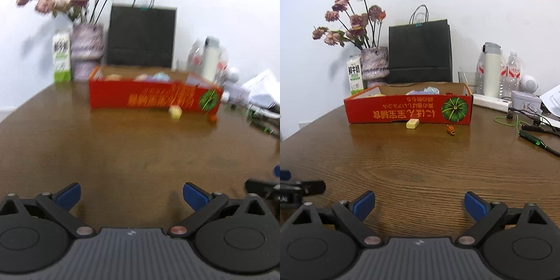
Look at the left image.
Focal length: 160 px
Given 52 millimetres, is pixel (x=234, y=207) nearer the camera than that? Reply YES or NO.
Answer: NO.
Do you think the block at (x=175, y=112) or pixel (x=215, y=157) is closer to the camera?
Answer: Between the block at (x=175, y=112) and pixel (x=215, y=157), the one that comes first in depth is pixel (x=215, y=157).
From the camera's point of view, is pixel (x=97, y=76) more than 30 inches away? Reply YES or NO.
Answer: NO.
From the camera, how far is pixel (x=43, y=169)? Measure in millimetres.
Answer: The range from the camera to pixel (x=43, y=169) is 179 millimetres.
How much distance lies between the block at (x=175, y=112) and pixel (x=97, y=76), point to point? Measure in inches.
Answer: The distance separating the block at (x=175, y=112) and pixel (x=97, y=76) is roughly 9.3 inches.
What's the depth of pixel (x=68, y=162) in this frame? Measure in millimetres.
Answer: Along the camera's viewing axis, pixel (x=68, y=162) is 197 millimetres out.
